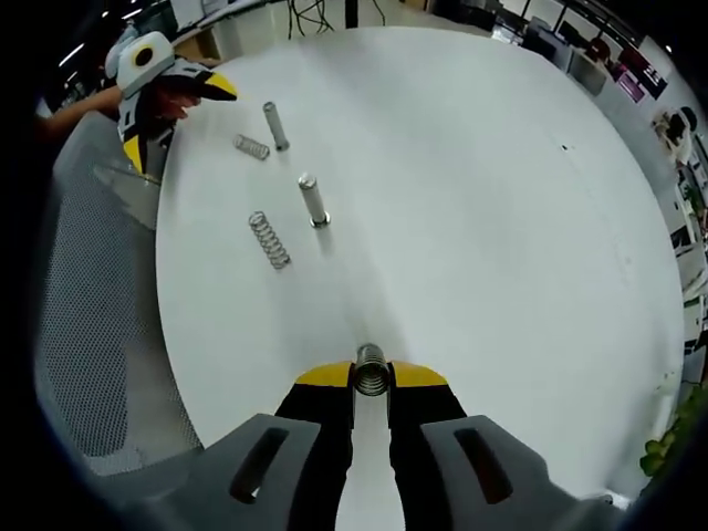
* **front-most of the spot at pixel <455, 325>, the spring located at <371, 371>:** the spring located at <371, 371>
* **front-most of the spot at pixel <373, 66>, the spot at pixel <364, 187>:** the spot at pixel <364, 187>
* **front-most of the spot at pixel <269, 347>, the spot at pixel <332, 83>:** the spot at pixel <269, 347>
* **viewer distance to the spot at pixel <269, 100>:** 10 inches
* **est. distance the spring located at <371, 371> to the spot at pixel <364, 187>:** 6 inches
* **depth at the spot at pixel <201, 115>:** 10 inches
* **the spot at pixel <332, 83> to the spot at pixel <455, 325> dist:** 13 inches
